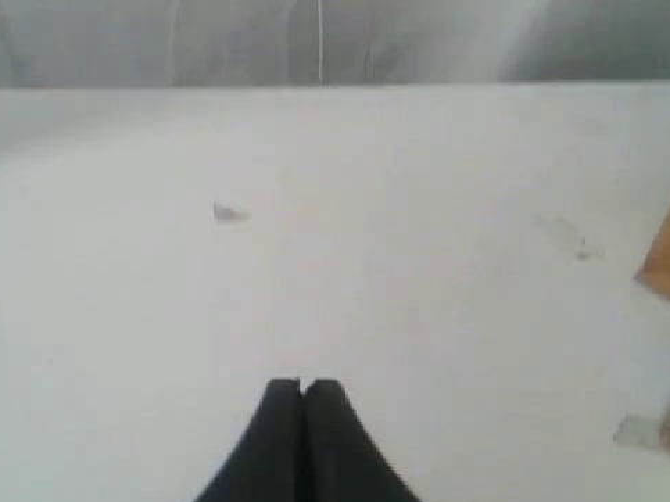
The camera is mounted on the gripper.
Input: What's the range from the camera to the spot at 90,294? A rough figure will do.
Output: approximately 41 cm
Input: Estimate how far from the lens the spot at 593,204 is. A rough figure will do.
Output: approximately 51 cm
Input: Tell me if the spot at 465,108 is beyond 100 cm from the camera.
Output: no
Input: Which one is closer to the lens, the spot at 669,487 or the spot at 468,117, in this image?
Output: the spot at 669,487
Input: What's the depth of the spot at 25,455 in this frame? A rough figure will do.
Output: approximately 32 cm
